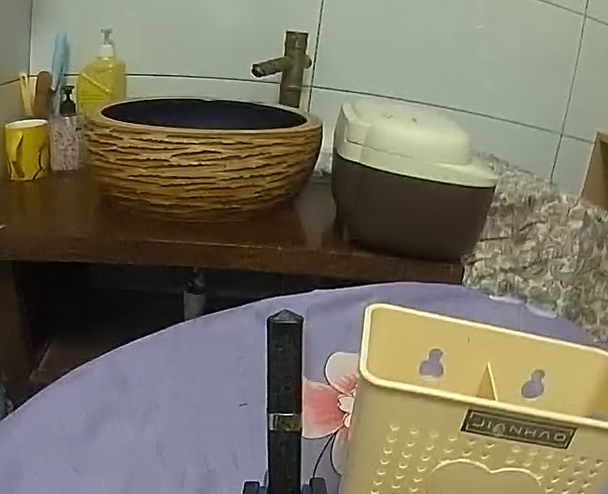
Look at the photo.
[request] i need the depth for point (106, 281)
Roughly is fine.
[reply] Somewhere near 1156 mm.
[request] the depth at point (358, 233)? Roughly is fine.
[reply] 795 mm from the camera.
[request] How far is point (272, 125) from where the picture was taken? Roughly is fine.
[reply] Roughly 1039 mm from the viewpoint.
[request] Compute the norm of the vector from point (253, 167) to point (272, 125). Roughly is fine.
[reply] About 279 mm apart.
[request] What's the camera depth reading for point (576, 124)? Roughly is fine.
[reply] It's about 1226 mm away.
[request] Give an estimate of the distance between point (576, 124) and point (291, 421). Roughly is fine.
[reply] Just about 1338 mm.
[request] So which is further, point (222, 61) or point (253, 167)?
[reply] Point (222, 61).
[request] Could you estimate how far point (291, 421) is from the camera? Roughly is fine.
[reply] Roughly 102 mm.
